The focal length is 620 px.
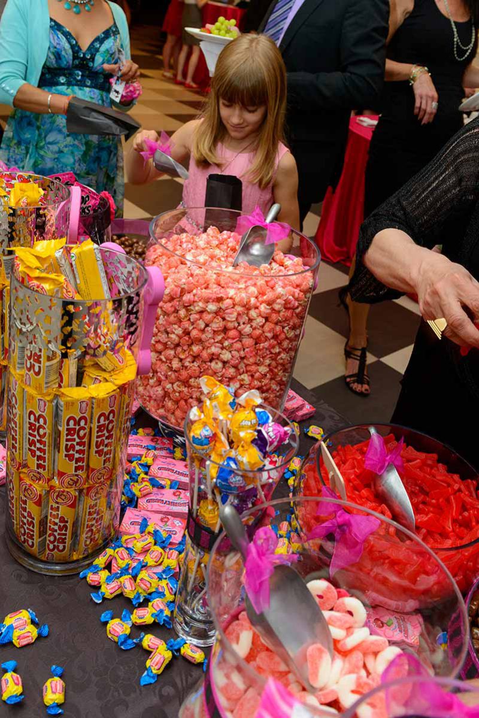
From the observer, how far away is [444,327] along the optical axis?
112 cm

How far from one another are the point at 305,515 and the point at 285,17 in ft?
6.95

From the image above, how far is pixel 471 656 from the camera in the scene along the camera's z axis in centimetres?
75

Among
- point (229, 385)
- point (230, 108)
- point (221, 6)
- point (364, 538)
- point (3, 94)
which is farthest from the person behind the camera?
point (221, 6)

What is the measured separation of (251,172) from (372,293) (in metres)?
0.70

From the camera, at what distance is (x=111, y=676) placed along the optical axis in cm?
77

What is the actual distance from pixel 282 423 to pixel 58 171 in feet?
6.16

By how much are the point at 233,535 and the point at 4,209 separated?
2.06 ft

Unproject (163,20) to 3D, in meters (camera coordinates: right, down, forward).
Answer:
(-1.37, -6.07, 11.12)

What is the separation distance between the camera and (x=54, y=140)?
229cm

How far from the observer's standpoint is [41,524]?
0.84 metres

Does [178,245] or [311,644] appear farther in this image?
[178,245]

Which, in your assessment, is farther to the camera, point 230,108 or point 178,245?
point 230,108

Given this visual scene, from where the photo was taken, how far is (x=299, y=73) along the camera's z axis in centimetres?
224

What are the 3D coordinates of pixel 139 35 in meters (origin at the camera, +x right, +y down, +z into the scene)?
(-1.63, -5.29, 10.14)

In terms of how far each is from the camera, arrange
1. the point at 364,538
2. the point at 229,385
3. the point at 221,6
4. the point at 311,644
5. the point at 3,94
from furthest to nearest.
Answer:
the point at 221,6 → the point at 3,94 → the point at 229,385 → the point at 364,538 → the point at 311,644

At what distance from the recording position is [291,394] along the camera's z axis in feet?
4.54

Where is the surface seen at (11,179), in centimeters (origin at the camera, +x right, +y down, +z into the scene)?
(-42, -33, 115)

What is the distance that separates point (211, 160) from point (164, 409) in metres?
0.98

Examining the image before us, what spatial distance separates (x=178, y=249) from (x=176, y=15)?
7.66m

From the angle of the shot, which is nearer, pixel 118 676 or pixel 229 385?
pixel 118 676

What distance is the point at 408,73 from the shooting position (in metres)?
2.62

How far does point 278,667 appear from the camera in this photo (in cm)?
57
